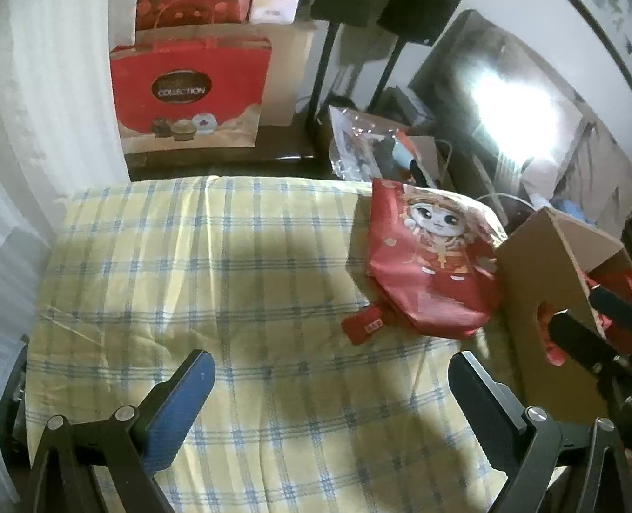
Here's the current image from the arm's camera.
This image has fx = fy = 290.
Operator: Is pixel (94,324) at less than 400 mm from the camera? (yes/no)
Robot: yes
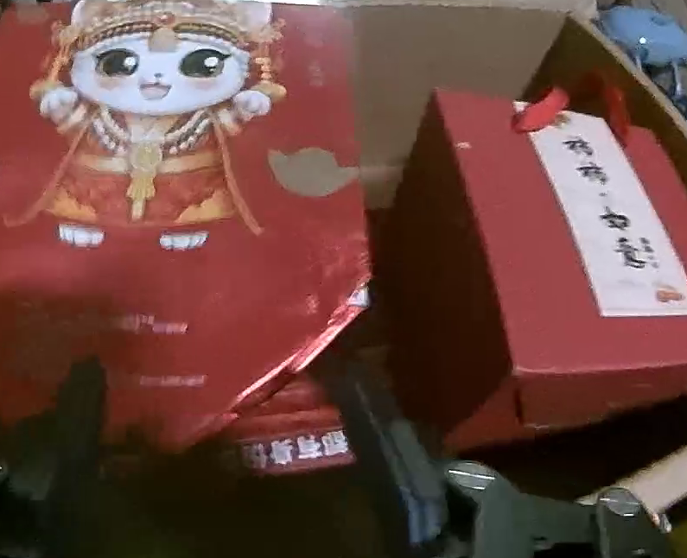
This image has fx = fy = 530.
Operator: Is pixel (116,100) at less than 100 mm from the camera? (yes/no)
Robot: no
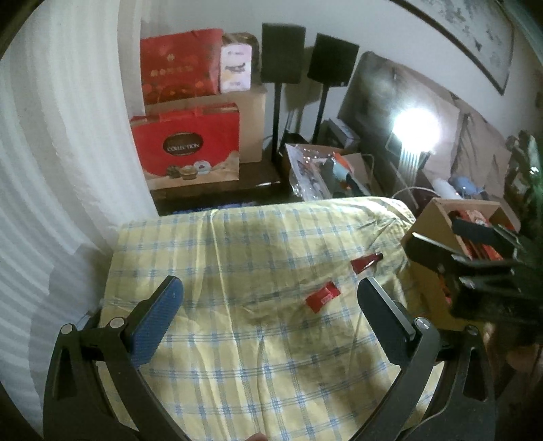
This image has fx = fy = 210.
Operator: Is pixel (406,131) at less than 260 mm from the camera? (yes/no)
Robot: no
